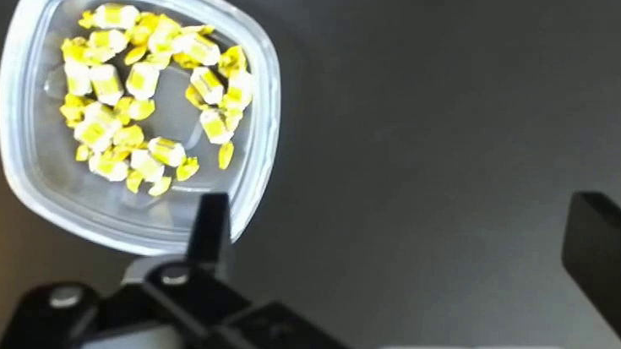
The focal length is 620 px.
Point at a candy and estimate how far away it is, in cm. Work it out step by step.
Pixel: (204, 82)
Opposite edges: (195, 69), (220, 101)
Size in pixels = √((220 - 195)² + (101 - 69)²) = 41 px
Physical size ≈ 2.6 cm
Depth = focal length × physical size / size in pixels = 620 × 2.6 / 41 = 39.3 cm
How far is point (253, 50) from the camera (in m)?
0.352
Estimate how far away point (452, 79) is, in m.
0.389
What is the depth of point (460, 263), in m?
0.427
